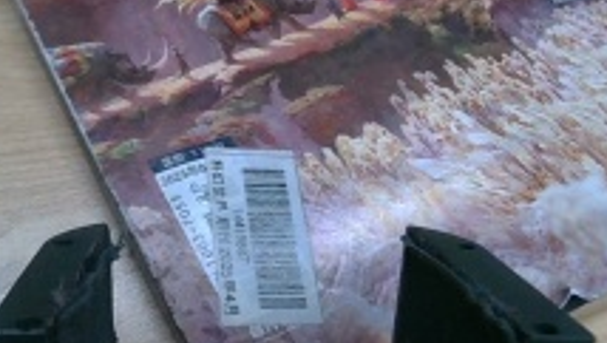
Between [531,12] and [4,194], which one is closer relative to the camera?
[4,194]

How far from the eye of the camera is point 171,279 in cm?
11.5

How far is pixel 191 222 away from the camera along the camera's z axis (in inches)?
4.87

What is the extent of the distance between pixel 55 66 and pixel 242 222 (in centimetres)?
5.5

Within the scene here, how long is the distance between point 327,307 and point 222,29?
74 millimetres

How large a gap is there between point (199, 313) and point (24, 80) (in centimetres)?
6.9

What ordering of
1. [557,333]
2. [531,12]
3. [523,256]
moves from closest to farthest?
[557,333]
[523,256]
[531,12]

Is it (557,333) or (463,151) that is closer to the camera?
(557,333)

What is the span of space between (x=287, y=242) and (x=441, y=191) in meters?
0.041

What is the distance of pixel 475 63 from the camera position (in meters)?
0.176

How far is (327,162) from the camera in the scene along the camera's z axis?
5.64 inches

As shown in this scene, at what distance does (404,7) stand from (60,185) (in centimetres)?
10.4

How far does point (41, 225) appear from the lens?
118 millimetres

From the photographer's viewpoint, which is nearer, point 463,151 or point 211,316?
point 211,316

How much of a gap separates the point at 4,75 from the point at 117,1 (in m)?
0.033

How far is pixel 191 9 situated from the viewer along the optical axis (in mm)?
155

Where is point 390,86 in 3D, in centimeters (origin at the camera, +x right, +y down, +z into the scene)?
(2.0, -2.0, 16.1)

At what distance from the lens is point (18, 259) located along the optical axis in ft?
0.367

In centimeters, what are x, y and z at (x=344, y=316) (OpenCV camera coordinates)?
(0.8, 2.9, 12.2)

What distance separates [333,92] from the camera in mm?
155

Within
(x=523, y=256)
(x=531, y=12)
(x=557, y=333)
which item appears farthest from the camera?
(x=531, y=12)

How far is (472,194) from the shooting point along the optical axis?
15.2 centimetres

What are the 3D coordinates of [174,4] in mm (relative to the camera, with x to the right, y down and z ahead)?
(-32, -41, 154)
